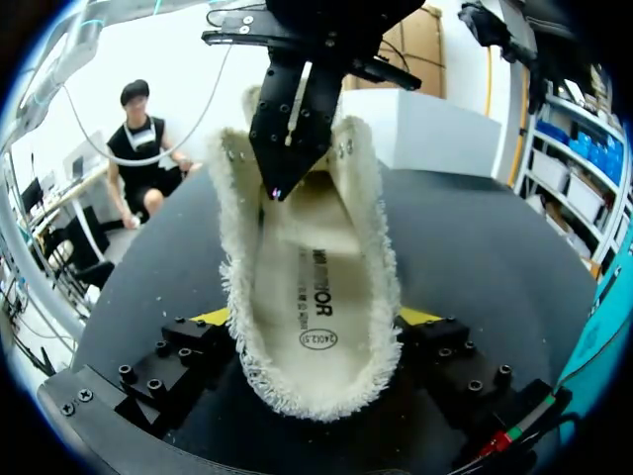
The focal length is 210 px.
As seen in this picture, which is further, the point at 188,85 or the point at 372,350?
the point at 188,85

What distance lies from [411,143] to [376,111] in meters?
0.10

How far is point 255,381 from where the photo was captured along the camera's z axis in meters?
0.07

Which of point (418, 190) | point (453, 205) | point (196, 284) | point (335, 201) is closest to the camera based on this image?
point (196, 284)

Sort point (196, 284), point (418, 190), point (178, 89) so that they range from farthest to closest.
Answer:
point (178, 89), point (418, 190), point (196, 284)

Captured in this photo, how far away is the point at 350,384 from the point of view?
70 mm

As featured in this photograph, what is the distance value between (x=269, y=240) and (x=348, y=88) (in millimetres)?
1369

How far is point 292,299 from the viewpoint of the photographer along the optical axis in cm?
10.5

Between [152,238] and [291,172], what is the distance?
0.19 m

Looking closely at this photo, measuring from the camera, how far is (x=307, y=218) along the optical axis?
6.02 inches

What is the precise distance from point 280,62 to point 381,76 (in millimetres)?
64

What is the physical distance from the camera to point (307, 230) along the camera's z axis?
144 millimetres

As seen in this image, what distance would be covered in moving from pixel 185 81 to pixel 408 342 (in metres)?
1.77

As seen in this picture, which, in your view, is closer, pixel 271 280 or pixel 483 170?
pixel 271 280

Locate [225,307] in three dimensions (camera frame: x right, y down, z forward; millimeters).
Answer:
(-61, 48, 124)

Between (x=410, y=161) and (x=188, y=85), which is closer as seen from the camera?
(x=410, y=161)

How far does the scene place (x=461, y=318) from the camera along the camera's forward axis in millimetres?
109

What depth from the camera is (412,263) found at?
0.15 m

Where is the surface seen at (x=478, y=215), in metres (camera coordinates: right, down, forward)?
(0.211, -0.026, 0.216)

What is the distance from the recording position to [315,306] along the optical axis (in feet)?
0.34

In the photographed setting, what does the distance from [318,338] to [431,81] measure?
5.692 feet

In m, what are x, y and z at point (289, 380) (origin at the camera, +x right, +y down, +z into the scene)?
(-0.012, 0.060, 0.071)

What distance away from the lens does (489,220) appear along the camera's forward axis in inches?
8.09
